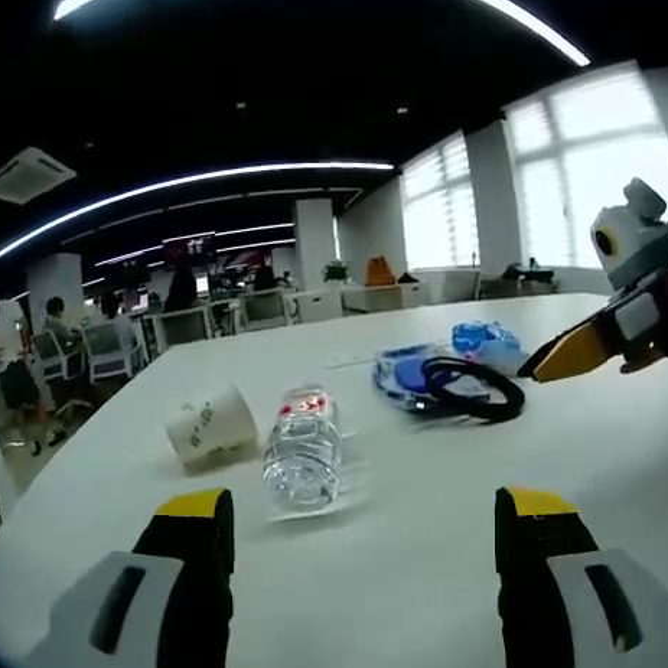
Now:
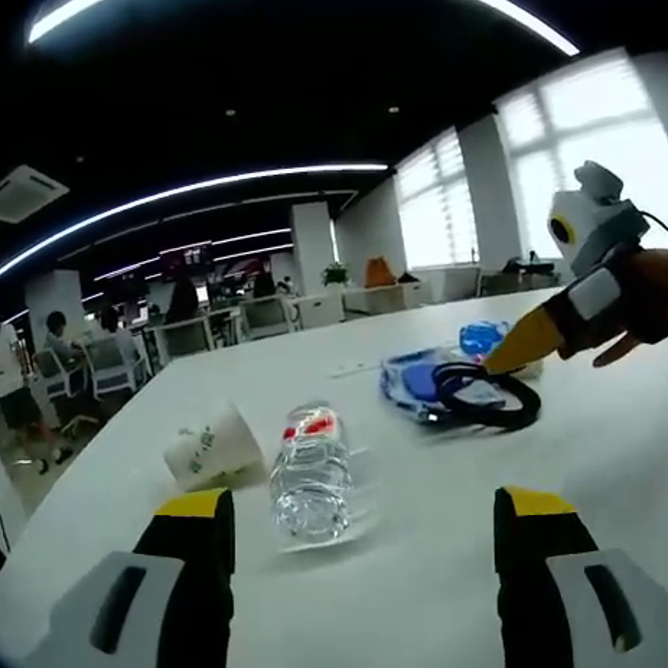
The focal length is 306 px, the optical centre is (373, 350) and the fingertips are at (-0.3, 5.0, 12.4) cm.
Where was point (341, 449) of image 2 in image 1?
[333, 429]
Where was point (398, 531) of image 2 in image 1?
[383, 505]
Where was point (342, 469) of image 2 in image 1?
[333, 446]
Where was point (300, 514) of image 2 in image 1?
[291, 482]
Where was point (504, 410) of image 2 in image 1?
[489, 403]
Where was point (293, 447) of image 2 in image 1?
[288, 422]
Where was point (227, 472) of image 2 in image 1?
[223, 448]
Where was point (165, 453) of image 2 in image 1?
[167, 427]
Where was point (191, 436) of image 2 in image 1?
[192, 411]
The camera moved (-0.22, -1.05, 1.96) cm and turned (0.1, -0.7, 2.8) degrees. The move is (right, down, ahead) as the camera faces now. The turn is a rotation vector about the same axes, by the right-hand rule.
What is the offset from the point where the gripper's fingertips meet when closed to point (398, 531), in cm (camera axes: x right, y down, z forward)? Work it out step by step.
Match in image 1: (383, 505)
Lens distortion: too large to triangulate
Estimated depth ~ 18.2 cm
Right of the camera ~ 1.8 cm
Down from the camera ~ 12.4 cm
From the fingertips = (right, down, depth) - fingertips = (1.8, 12.4, 18.2) - (-0.3, 5.0, 12.4) = (2.1, 7.4, 5.8) cm
Between the fingers? no
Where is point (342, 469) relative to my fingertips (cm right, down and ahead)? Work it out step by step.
Match in image 1: (333, 446)
Lens distortion: too large to triangulate
Estimated depth ~ 20.2 cm
Right of the camera ~ -2.1 cm
Down from the camera ~ 8.3 cm
From the fingertips = (right, down, depth) - fingertips = (-2.1, 8.3, 20.2) - (-0.3, 5.0, 12.4) = (-1.8, 3.3, 7.8) cm
Between the fingers? no
